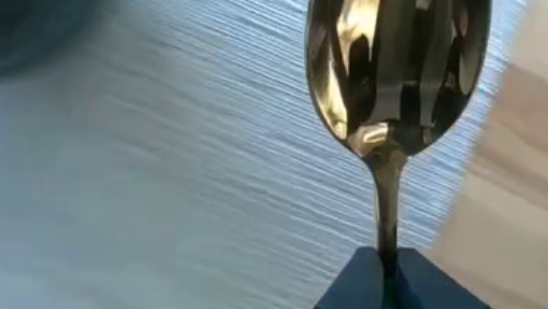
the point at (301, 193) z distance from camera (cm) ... 25.3
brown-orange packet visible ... false
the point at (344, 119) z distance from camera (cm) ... 9.3
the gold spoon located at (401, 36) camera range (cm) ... 8.6
